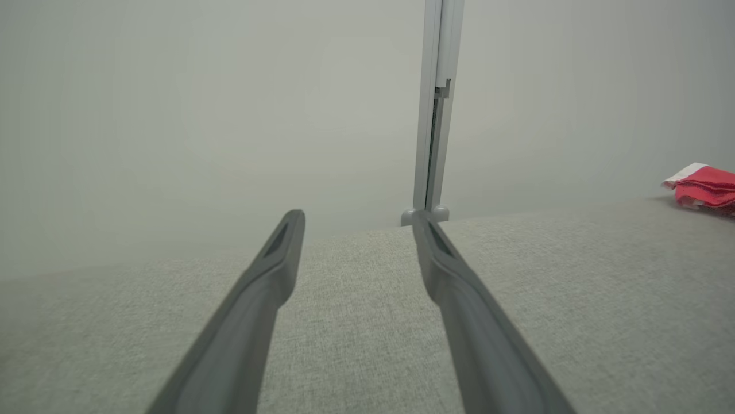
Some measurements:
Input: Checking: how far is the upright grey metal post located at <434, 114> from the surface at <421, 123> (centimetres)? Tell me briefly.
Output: 3.9 centimetres or so.
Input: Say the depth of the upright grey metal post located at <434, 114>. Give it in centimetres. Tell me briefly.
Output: It's 55.6 centimetres away.
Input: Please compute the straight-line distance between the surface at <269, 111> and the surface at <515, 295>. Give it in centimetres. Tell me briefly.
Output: About 44.5 centimetres apart.
